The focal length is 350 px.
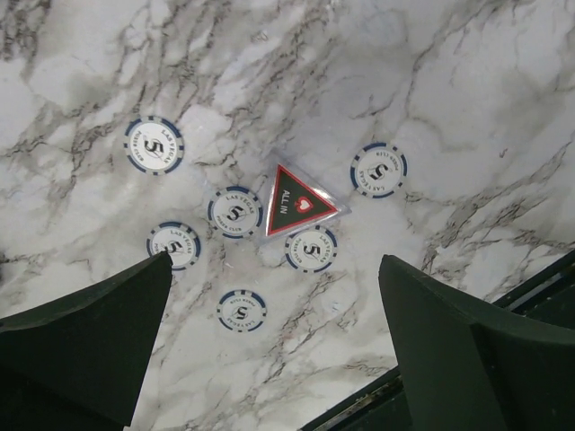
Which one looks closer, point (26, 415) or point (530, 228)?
point (26, 415)

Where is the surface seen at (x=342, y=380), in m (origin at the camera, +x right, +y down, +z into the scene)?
(0.048, 0.147, 0.321)

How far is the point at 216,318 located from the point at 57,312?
21.6 centimetres

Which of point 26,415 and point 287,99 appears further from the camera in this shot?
point 287,99

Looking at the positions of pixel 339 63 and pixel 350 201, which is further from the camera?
pixel 350 201

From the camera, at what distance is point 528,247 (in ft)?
0.906

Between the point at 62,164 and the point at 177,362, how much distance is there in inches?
7.34

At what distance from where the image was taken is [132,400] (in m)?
0.114

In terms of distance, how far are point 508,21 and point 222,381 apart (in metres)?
0.351

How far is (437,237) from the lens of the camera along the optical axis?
27.1 centimetres

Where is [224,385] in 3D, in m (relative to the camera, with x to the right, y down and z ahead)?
(-0.060, 0.151, 0.319)

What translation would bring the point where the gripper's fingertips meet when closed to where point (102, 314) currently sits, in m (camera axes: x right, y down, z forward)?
(-0.045, 0.007, -0.053)

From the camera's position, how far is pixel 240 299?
284 mm

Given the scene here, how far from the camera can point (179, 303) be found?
0.287 m

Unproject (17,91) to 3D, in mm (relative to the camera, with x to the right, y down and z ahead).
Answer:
(-177, -84, 226)

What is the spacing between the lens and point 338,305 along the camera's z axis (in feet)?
0.956

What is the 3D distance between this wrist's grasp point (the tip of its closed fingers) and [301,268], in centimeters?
12.9

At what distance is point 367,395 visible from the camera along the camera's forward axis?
0.330 m

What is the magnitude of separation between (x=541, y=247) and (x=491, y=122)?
0.113 m

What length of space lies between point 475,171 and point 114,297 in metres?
0.246

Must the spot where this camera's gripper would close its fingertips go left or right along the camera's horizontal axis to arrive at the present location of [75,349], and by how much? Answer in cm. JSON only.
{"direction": "left", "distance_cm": 4.5}

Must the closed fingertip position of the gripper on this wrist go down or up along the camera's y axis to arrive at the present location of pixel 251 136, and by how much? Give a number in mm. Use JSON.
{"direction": "up", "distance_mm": 76}

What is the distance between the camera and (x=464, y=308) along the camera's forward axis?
8.7 centimetres

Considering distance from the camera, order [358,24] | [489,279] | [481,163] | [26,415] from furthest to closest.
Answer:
[489,279] → [481,163] → [358,24] → [26,415]

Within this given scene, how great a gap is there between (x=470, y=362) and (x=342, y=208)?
18.9 centimetres

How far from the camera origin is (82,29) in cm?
21.5

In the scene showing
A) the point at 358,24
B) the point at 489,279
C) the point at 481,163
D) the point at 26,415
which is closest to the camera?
the point at 26,415
